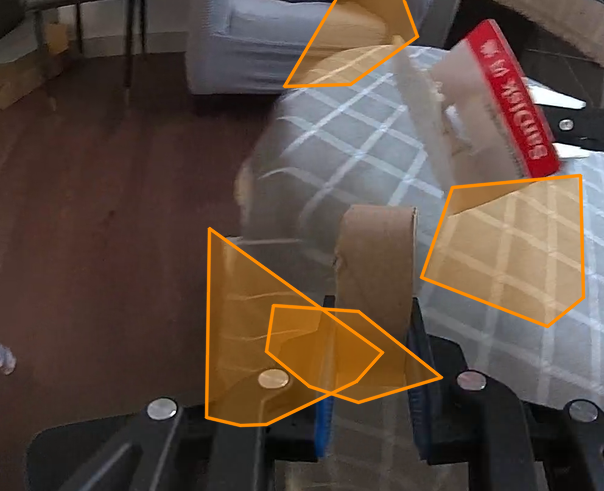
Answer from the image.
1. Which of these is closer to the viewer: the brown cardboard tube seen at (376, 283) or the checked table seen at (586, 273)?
The nearer one is the brown cardboard tube.
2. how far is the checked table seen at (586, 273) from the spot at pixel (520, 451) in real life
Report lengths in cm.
Somewhere around 17.9 cm.
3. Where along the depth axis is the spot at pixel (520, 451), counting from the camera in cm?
It's 5.3 cm away.
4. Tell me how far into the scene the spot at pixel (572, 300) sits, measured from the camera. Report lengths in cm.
Somewhere near 16.1 cm.
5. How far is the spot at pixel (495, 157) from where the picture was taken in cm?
It's about 12.8 cm away.
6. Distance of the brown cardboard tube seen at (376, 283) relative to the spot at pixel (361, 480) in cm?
~16.3 cm
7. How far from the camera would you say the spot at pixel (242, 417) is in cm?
7.1 cm.
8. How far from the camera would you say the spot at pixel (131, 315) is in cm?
Around 67.7 cm.
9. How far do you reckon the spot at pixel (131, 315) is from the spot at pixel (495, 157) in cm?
71.0 cm
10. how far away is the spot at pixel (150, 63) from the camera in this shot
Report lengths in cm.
The camera is 134.9 cm from the spot at pixel (150, 63).
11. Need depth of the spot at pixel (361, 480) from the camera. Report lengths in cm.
I'd say 19.6 cm.
